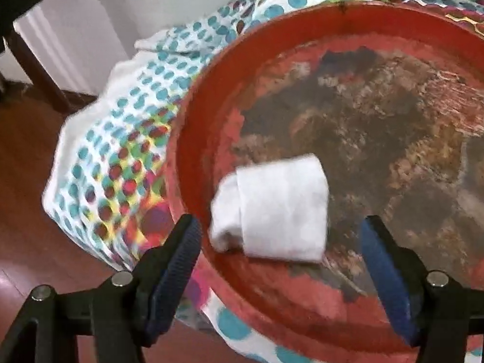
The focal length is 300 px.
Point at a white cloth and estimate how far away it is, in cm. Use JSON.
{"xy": [269, 209], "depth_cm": 15.6}
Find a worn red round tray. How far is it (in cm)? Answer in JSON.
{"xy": [431, 132], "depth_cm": 22.6}
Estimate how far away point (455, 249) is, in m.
0.167
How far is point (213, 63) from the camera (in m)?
0.254
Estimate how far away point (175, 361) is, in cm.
64.0
